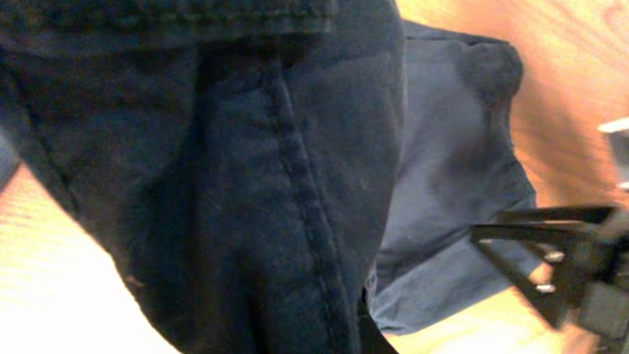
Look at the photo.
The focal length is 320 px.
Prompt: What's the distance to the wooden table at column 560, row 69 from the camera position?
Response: It's about 41.1 centimetres away.

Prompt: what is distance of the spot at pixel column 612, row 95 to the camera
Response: Looks like 45.0 centimetres.

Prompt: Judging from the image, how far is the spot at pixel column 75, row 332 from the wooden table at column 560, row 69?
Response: Approximately 58.0 centimetres.

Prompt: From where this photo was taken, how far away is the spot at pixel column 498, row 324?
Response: That's 36.5 centimetres.

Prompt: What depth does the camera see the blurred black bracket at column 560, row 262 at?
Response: I'd say 18.6 centimetres.

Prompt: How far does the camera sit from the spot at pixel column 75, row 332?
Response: About 22.1 centimetres.

